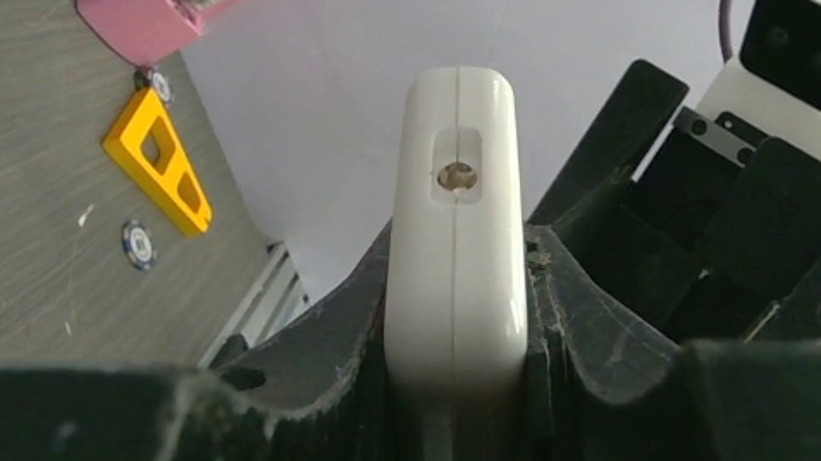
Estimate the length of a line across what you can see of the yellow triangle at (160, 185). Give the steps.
True span ≈ 11.8 cm
Endpoints: (126, 106), (181, 231)
Apparent span = √((181 − 126)² + (231 − 106)²) = 137 px
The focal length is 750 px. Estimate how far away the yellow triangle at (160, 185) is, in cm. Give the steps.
Distance = focal length × true span / apparent span = 750 × 11.8 / 137 = 64.6 cm
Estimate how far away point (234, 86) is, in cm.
83.5
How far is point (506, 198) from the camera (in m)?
0.101
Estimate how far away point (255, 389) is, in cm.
7.1
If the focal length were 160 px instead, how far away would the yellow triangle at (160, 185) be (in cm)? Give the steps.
Distance = focal length × true span / apparent span = 160 × 11.8 / 137 = 13.8 cm
